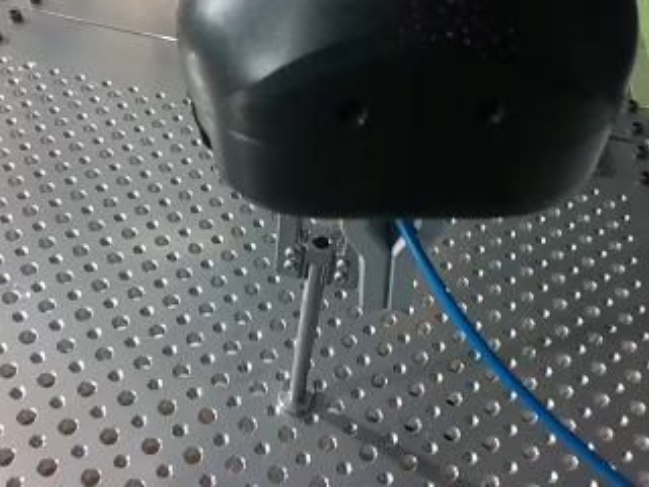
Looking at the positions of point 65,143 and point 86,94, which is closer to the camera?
point 65,143

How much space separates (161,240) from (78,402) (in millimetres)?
109

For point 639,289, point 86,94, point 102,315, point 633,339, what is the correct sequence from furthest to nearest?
point 86,94 → point 639,289 → point 633,339 → point 102,315

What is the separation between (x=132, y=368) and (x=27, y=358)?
0.051 meters

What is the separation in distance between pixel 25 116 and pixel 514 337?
13.71 inches

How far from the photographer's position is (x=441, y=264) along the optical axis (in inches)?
14.97

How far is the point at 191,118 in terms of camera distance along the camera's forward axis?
0.442 meters

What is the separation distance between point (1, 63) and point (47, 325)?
9.34 inches

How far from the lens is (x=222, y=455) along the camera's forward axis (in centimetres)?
28.8

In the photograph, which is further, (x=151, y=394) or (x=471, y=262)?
(x=471, y=262)

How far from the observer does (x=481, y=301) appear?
14.39 inches

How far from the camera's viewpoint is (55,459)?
0.280 meters

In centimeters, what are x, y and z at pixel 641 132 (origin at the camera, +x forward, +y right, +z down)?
(49.2, 25.4, -8.8)

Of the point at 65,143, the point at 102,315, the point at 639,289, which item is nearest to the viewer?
the point at 102,315

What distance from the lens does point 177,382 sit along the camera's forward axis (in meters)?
0.310

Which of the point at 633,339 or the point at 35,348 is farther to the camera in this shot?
the point at 633,339

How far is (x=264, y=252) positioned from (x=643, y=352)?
0.229 metres

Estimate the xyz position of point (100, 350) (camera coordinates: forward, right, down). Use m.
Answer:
(0.319, -0.115, 0.055)

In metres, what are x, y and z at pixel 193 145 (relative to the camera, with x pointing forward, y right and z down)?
(0.430, -0.090, -0.068)

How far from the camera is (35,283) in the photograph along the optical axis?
13.40 inches

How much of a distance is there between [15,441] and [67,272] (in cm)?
9.8

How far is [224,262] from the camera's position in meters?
0.363

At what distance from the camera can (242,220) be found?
0.385 m
